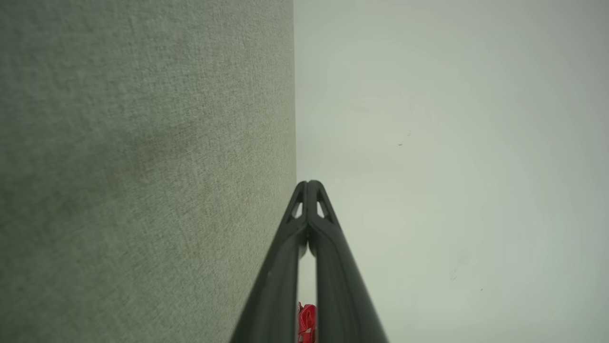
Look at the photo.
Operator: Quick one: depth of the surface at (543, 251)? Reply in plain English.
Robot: 44.8 cm, roughly.
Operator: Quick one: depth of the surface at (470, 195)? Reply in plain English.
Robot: 43.3 cm, roughly.
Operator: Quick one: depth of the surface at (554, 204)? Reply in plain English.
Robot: 41.4 cm, roughly.
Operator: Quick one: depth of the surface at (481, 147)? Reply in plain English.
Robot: 40.4 cm, roughly.
